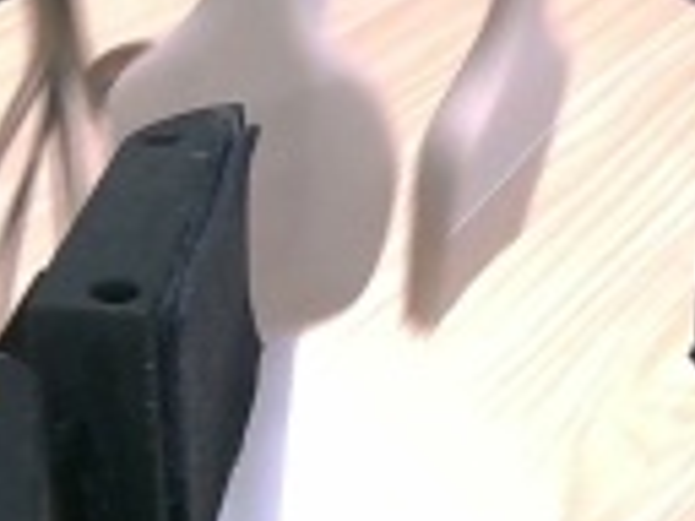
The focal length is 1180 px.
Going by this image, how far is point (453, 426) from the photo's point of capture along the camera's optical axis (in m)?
0.414

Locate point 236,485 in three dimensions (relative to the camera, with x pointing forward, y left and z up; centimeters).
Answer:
(29.7, 2.7, -5.6)

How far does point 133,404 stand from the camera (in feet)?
0.263

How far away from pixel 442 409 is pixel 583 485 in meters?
0.057

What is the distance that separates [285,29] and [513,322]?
1.047 ft

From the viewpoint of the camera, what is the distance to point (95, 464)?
0.082m

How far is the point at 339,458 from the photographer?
1.323ft

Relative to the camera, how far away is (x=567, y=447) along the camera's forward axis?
42.6 centimetres

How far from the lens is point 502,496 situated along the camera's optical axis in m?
0.398

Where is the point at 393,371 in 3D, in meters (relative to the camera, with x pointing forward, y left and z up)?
(0.426, -0.017, -0.040)

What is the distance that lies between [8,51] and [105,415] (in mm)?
485

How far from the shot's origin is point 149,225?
0.294 ft

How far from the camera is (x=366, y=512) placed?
0.392m

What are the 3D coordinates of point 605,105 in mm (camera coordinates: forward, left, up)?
(543, -121, 73)

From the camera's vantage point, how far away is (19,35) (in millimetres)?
542
